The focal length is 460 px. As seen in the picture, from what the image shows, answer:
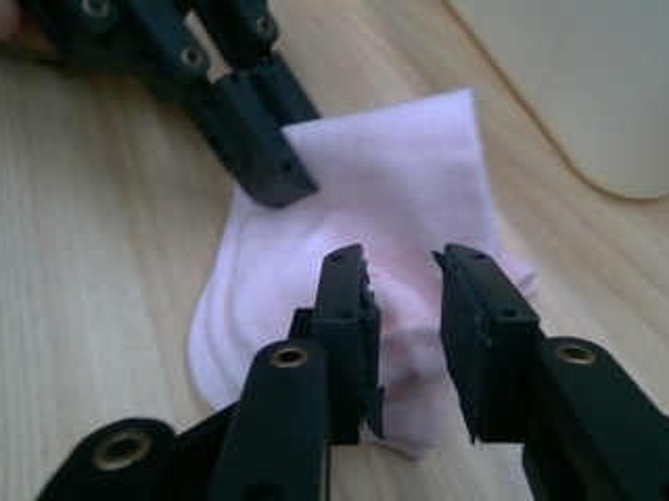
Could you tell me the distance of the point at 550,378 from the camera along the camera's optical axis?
0.061 metres

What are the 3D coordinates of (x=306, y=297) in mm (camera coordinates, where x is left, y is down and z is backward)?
(6, 11, -108)

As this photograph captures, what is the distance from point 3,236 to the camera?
6.03 inches

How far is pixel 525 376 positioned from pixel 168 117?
165mm

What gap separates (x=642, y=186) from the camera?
0.514 feet

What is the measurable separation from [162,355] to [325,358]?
0.274ft

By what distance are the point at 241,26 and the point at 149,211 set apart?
68 mm

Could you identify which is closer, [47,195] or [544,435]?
[544,435]

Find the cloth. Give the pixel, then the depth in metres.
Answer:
(394, 199), 0.126 metres

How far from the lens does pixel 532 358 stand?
68 millimetres

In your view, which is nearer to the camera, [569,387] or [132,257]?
[569,387]

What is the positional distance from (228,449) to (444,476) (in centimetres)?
8.6

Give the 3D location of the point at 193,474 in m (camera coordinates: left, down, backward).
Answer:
(0.018, 0.030, -0.061)

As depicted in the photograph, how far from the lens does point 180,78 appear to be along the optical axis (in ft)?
0.386

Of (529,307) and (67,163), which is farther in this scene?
(67,163)

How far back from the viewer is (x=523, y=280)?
13.9 centimetres

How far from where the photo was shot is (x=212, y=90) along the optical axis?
123mm

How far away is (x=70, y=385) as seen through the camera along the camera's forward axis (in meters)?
0.129
